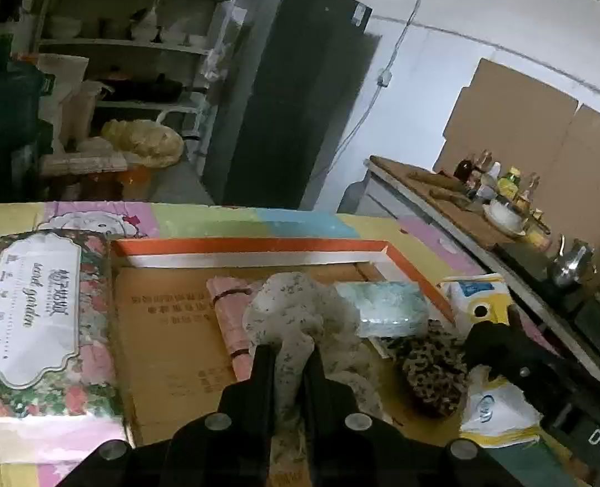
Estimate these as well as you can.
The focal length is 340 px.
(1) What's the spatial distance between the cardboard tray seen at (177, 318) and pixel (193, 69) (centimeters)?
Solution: approximately 204.3 cm
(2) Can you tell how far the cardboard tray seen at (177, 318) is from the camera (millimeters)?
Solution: approximately 233 mm
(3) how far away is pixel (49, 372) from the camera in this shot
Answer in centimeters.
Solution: approximately 10.9 cm
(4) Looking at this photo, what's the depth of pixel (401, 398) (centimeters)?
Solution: approximately 23.6 cm
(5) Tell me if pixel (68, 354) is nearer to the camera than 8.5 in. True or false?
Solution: true
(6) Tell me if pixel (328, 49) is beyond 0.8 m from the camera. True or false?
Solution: true
